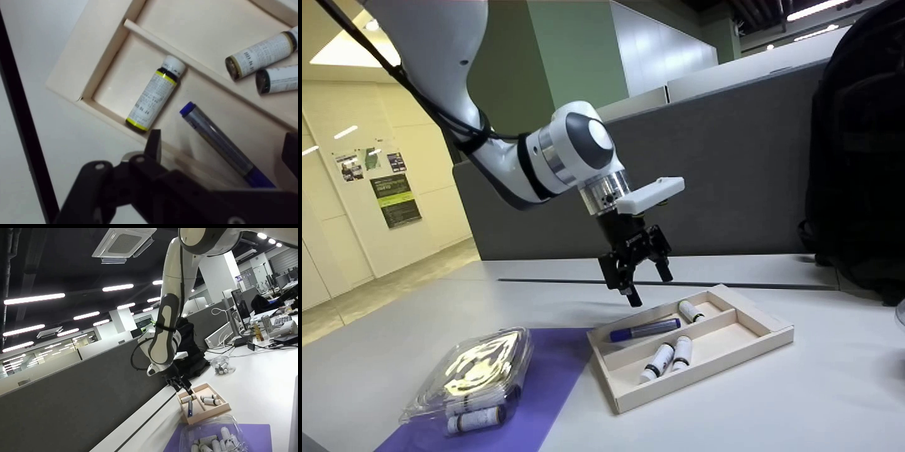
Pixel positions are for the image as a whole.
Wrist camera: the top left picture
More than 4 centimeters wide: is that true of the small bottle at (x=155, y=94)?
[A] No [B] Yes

A

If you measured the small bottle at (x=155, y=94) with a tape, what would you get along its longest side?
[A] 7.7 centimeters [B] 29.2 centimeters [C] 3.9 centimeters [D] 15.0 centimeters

A

